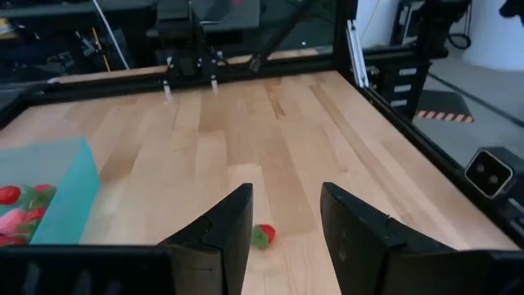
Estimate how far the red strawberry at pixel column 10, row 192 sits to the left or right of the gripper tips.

Left 13.7 inches

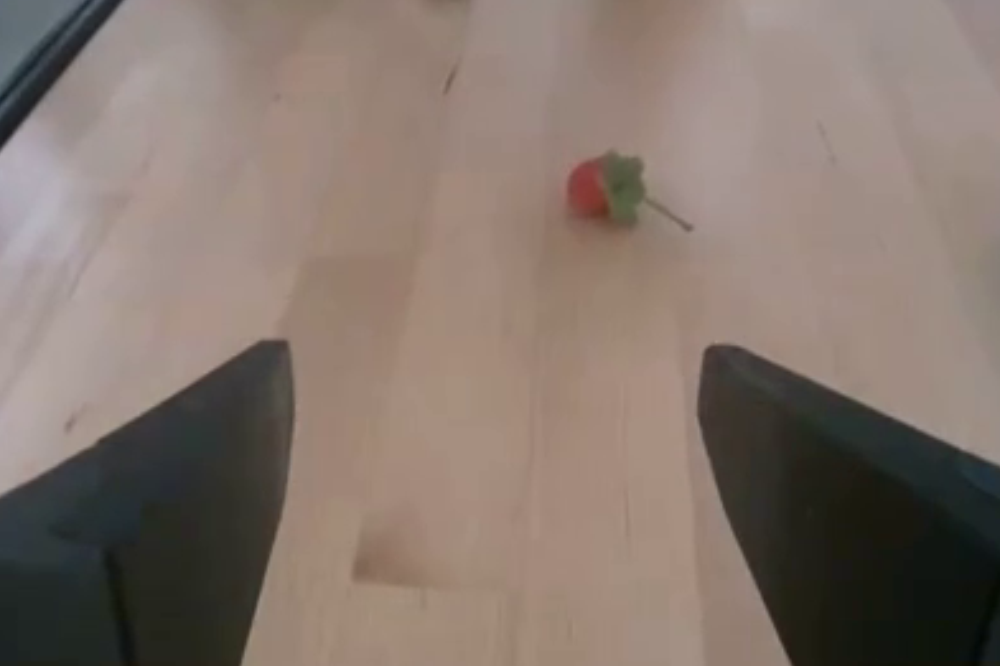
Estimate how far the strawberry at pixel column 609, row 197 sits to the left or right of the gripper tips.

Right 2.4 inches

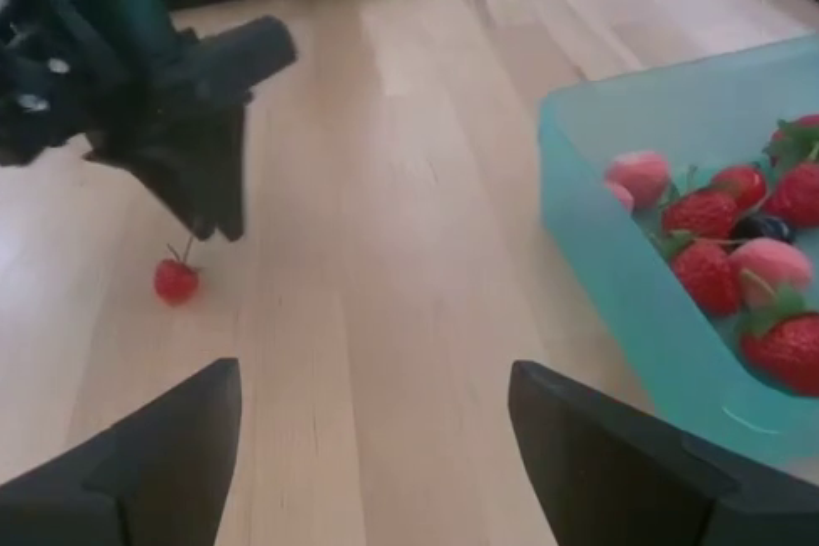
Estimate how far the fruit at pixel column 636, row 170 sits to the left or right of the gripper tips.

Right 6.0 inches

